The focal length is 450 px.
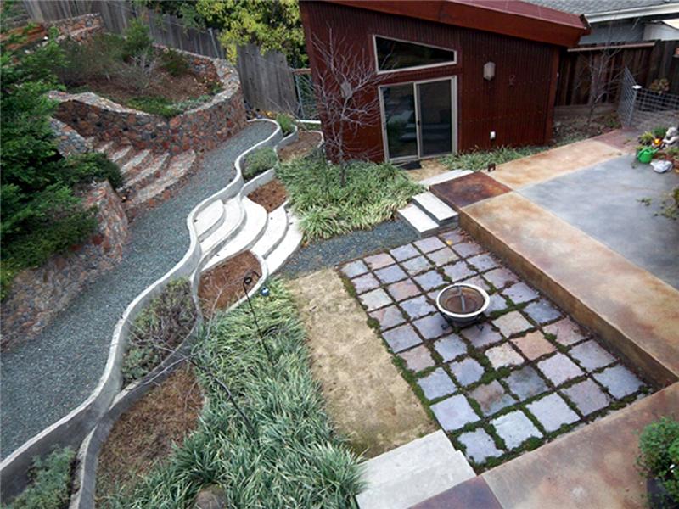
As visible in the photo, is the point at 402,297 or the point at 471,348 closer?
the point at 471,348

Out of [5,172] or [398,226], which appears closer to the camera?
[5,172]

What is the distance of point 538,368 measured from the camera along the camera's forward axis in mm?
4801

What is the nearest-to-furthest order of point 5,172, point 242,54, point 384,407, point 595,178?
point 384,407 → point 5,172 → point 595,178 → point 242,54

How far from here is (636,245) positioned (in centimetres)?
584

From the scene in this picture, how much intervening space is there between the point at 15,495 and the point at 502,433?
4495 mm

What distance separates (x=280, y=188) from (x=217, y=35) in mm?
5822

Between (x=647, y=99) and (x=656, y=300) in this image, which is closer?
(x=656, y=300)

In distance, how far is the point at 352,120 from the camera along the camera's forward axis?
28.3 ft

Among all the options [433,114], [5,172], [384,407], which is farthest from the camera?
[433,114]

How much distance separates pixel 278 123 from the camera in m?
10.8

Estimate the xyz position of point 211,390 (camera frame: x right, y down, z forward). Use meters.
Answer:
(-1.39, 1.49, 4.93)

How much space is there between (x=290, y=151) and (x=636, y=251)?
22.8ft

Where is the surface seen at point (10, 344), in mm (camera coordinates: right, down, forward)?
(-3948, 1085, 5426)

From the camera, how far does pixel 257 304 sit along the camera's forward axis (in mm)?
6086

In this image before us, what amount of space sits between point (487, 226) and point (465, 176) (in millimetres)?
1801

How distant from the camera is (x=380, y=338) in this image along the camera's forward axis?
5504mm

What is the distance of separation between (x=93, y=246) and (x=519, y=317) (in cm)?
579

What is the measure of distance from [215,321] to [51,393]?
1872mm

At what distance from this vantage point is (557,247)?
6.06m

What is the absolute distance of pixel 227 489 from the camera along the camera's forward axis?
3934mm

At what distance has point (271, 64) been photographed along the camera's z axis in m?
11.1

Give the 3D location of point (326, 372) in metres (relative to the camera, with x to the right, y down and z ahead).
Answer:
(-0.15, 1.35, 5.15)
